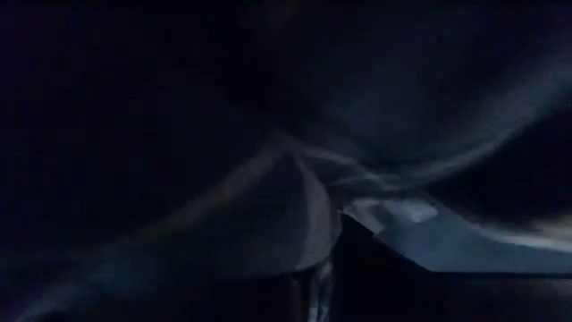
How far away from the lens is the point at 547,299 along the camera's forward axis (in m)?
0.036

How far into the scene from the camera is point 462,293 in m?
0.035

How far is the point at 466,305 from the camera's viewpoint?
3.6 centimetres

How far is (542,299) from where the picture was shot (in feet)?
0.117

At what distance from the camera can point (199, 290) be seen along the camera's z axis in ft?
0.113

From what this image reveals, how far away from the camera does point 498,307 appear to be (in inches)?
1.41

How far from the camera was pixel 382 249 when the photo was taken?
0.220ft
